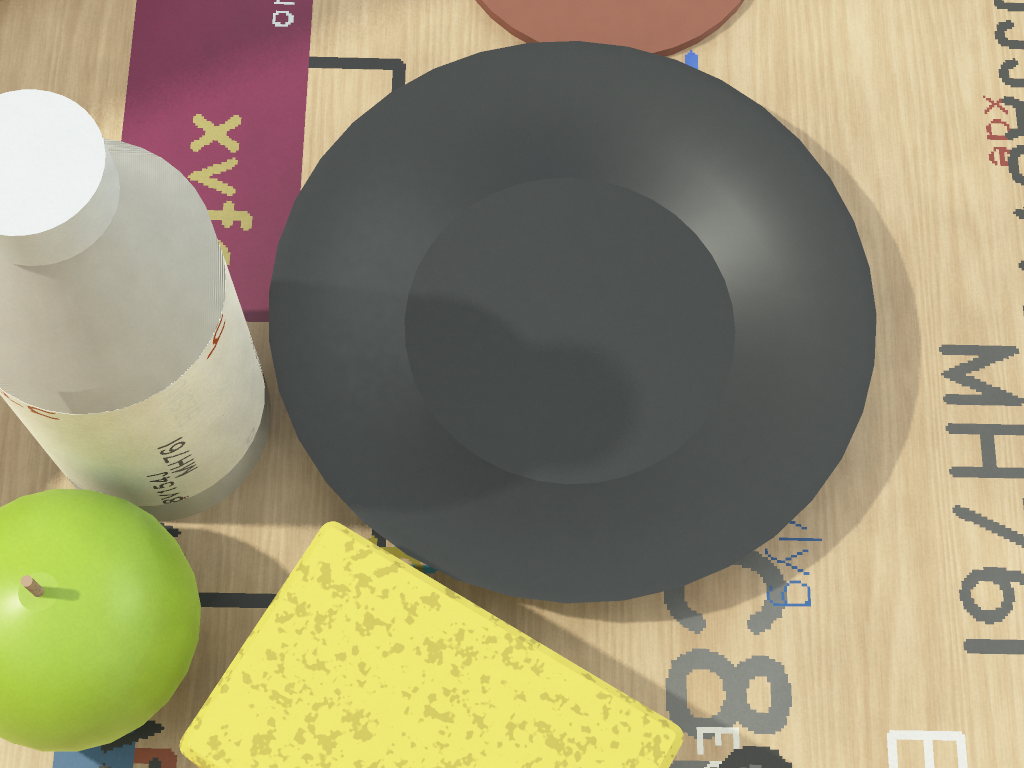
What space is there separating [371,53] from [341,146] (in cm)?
4.5

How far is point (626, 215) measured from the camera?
44.9 centimetres

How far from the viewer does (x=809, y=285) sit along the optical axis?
433 mm

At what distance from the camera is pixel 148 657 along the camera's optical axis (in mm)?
364

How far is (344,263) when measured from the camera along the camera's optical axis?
17.04 inches

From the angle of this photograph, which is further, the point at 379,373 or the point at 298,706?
the point at 379,373

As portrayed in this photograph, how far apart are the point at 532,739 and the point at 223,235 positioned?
0.558 feet

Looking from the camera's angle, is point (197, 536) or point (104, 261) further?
point (197, 536)

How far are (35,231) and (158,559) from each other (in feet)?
0.341

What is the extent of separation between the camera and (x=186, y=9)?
47.3 centimetres

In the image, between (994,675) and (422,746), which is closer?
(422,746)

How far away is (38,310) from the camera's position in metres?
0.314

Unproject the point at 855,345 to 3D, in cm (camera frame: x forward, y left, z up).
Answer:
(42.2, -8.9, 1.0)

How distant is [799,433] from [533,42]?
0.140 meters

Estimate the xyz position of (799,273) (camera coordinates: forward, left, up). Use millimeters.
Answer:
(435, -77, 30)

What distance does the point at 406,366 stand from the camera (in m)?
0.432

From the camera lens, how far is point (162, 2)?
474 millimetres

